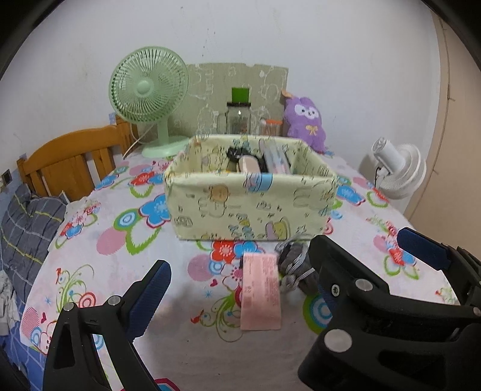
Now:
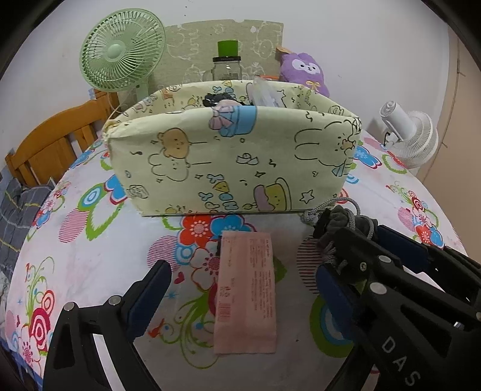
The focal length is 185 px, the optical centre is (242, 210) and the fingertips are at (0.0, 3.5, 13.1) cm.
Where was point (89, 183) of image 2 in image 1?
[121, 206]
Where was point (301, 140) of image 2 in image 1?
[298, 194]
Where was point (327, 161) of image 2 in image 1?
[315, 207]
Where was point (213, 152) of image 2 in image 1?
[242, 200]
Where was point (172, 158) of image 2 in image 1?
[215, 202]
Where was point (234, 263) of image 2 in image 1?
[252, 272]
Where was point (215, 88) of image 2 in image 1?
[235, 141]
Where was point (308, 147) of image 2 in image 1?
[302, 198]
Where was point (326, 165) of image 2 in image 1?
[314, 209]
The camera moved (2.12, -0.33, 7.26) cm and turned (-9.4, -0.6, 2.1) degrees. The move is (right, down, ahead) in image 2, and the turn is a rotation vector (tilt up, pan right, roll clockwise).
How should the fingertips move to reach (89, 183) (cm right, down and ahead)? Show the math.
Match in image 1: (121, 206)
Lens distortion: too large to triangulate
Estimated depth ≈ 21.7 cm
Right of the camera ≈ -24.4 cm
Down from the camera ≈ -4.3 cm
Offset = (right, down, depth) - fingertips = (-24.4, -4.3, 21.7) - (0.0, 3.5, 13.1) = (-24.4, -7.8, 8.6) cm
Is that point where the fingertips would close? no
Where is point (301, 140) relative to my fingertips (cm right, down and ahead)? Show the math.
Match in image 1: (298, 194)
Lens distortion: too large to triangulate
Estimated depth ≈ 11.1 cm
Right of the camera ≈ 3.9 cm
Down from the camera ≈ -4.5 cm
Offset = (right, down, depth) - fingertips = (3.9, -4.5, 11.1) - (0.0, 3.5, 13.1) = (3.9, -8.0, -2.0) cm
Is that point where the fingertips would close? no
